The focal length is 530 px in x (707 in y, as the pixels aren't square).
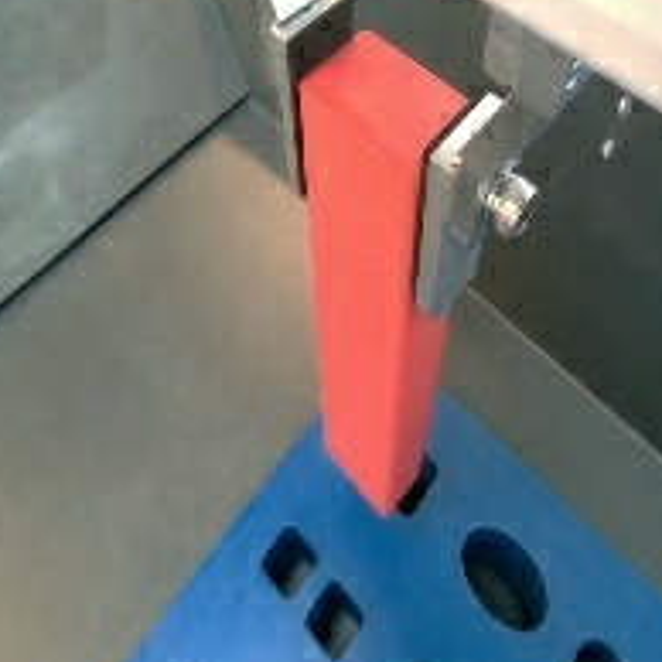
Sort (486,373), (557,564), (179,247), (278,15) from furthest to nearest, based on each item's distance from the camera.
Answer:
(179,247) > (486,373) > (557,564) > (278,15)

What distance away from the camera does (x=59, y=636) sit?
0.320m

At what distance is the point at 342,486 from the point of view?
29.0cm

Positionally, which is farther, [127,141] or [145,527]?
[127,141]

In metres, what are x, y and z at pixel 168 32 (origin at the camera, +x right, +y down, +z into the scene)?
(-0.147, -0.204, 0.486)

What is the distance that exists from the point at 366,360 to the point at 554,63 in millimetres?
90

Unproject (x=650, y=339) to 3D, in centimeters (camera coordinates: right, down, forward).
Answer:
(19.0, 0.4, 30.9)

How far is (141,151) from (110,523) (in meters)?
0.250

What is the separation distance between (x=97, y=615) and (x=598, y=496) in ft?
1.018

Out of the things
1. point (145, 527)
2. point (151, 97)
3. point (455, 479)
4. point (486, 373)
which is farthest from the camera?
point (151, 97)

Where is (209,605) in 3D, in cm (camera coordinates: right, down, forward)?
(-6.1, 10.4, 27.0)

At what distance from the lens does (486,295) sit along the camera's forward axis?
39.2cm

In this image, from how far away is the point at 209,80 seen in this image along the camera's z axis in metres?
0.501

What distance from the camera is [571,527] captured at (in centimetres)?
26.8

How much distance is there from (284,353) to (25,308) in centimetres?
21.7

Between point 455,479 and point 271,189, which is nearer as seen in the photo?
point 455,479

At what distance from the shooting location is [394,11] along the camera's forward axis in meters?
0.363

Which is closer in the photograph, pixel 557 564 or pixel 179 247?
pixel 557 564

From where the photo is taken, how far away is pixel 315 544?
0.911ft

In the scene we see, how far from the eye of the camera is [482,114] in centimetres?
11.2

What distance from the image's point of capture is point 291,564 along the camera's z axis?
310mm

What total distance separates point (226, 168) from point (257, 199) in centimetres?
4.3

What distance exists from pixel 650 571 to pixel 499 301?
159mm
